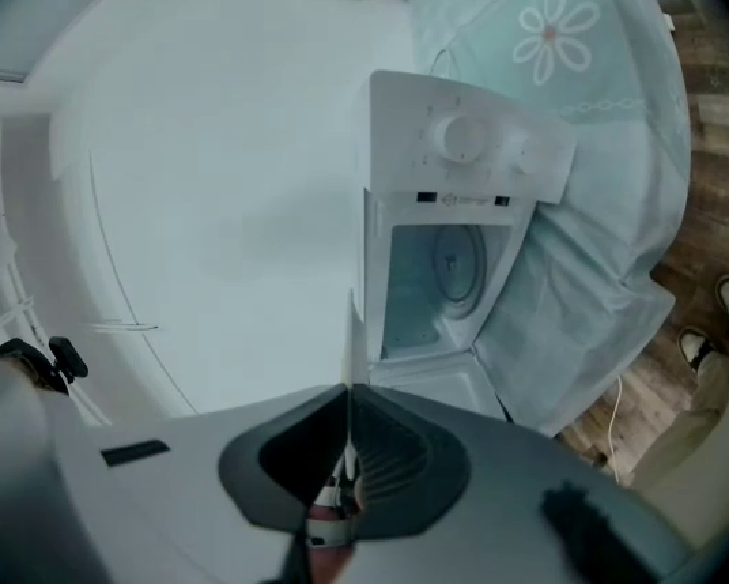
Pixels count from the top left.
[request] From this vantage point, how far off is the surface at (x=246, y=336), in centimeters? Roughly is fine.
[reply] 80 centimeters.
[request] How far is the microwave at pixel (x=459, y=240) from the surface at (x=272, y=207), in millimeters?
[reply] It comes to 539 millimeters.
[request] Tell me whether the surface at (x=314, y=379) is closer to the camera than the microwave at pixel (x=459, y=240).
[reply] nope
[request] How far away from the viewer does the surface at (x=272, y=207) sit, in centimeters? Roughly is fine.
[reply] It's about 58 centimeters away.
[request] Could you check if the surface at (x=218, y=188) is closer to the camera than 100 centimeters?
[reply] yep
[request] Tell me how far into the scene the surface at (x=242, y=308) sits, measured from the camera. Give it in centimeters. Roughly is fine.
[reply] It's roughly 73 centimeters from the lens.
